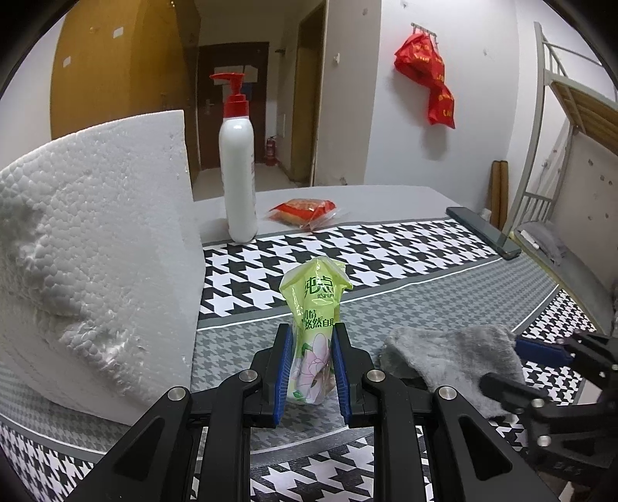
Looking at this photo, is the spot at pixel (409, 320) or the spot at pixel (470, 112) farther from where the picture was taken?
the spot at pixel (470, 112)
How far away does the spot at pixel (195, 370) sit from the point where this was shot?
147 millimetres
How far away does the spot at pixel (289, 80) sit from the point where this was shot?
2185 millimetres
